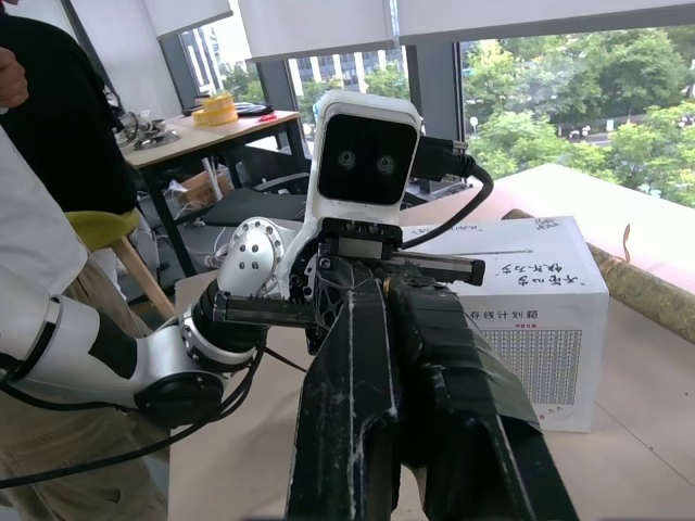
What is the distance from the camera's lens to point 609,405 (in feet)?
1.16

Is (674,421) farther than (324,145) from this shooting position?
Yes

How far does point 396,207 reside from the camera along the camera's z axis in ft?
0.65

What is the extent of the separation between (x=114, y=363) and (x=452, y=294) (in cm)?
30.4

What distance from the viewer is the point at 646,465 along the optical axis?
1.020 feet

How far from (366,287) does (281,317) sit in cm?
10.1

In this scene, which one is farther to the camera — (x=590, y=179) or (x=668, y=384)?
(x=590, y=179)

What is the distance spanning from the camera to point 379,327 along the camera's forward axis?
7.1cm

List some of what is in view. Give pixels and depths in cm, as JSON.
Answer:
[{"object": "white box", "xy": [533, 316], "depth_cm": 29.6}]

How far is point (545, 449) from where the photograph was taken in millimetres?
56

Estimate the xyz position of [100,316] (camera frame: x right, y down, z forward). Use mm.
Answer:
(-182, 41, 321)

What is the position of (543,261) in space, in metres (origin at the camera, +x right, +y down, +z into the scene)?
(0.147, 0.000, 0.314)

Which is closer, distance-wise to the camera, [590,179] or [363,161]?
[363,161]

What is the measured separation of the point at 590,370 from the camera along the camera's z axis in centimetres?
30.0

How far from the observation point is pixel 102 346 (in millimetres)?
306

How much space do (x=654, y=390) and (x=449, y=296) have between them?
0.38 m

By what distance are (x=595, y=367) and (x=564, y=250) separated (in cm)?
8.6

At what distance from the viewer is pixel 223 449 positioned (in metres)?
0.41
